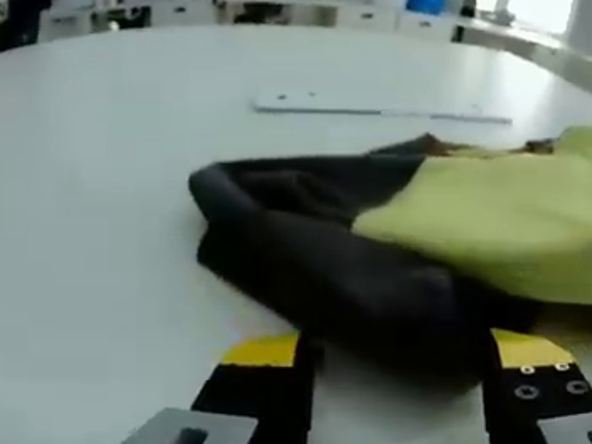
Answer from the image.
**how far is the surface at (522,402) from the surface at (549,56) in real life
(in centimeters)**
321.0 centimeters.

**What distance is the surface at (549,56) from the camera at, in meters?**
2.160 meters.

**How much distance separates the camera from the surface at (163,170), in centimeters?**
23.8 centimeters.

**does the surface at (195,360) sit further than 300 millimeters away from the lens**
Nope.

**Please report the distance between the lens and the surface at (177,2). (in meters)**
1.823 meters.

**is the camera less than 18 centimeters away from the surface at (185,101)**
Nope.

